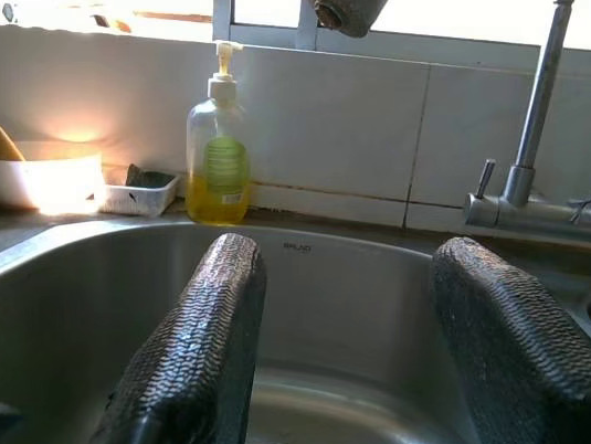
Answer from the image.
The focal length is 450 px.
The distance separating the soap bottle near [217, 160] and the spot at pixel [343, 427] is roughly 31 centimetres.
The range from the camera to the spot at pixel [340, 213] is 53 centimetres.
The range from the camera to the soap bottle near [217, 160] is 46 centimetres.
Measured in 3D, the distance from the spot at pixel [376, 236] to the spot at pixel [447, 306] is 40 centimetres.
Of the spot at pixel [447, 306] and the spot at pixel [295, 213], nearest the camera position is the spot at pixel [447, 306].
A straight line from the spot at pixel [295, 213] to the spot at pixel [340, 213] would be 5 centimetres long.
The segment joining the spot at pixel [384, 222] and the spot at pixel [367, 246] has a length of 6 centimetres.
